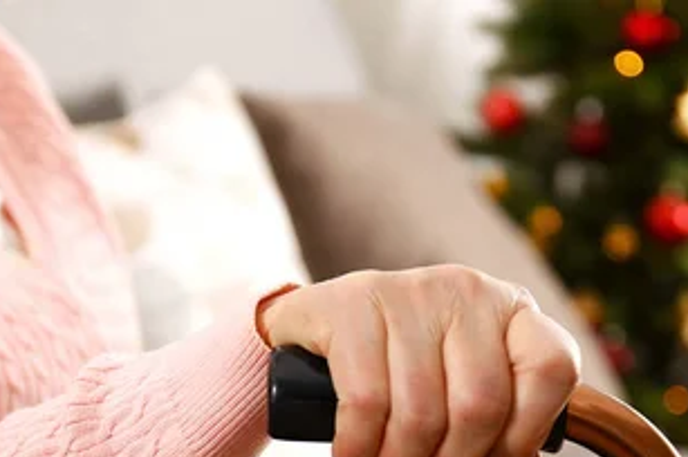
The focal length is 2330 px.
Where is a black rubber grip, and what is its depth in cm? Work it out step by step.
Pixel: (321, 402)
Endpoints: (270, 390), (563, 440)
Size in pixels = √((563 - 270)² + (440 - 390)²) = 297 px
Real size ≈ 11.9 cm
Depth = focal length × real size / size in pixels = 2330 × 11.9 / 297 = 93.4 cm
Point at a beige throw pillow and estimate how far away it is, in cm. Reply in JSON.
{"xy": [216, 263], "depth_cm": 175.7}
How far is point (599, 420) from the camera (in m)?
0.945
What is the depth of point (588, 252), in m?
2.461
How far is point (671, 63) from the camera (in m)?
2.372
